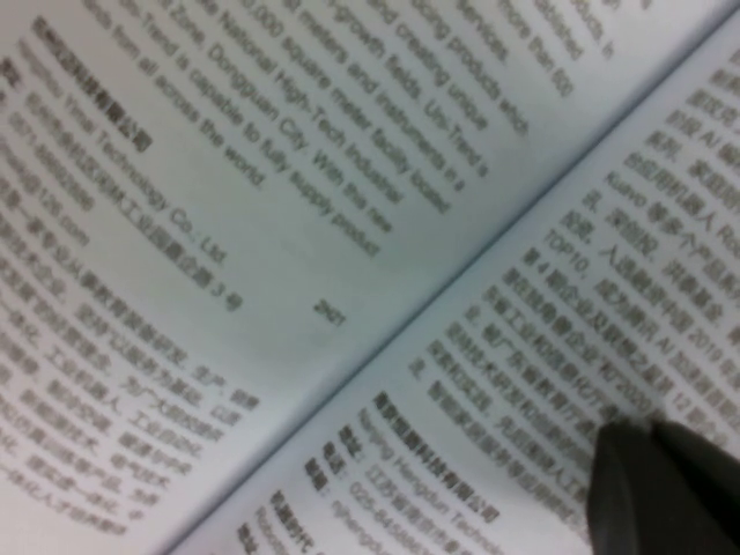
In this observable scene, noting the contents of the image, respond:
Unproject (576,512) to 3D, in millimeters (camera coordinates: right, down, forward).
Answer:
(34, 36, 116)

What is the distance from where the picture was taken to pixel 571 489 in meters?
0.116

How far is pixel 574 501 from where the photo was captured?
11.6cm

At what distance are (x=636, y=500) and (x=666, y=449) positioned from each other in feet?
0.059

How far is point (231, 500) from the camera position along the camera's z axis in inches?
5.34

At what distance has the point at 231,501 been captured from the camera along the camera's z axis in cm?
13.6

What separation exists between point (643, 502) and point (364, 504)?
0.051 metres

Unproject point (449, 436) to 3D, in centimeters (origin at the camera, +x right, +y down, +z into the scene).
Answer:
(1.4, 2.5, 12.1)

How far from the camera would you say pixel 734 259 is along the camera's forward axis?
0.111 m

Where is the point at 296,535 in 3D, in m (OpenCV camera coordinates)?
(-0.013, 0.045, 0.129)

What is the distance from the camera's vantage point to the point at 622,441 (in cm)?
10.9

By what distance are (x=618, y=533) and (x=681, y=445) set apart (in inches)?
0.69

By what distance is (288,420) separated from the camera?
13.1cm

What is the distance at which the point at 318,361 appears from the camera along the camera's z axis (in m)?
0.128

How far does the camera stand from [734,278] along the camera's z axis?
111 millimetres
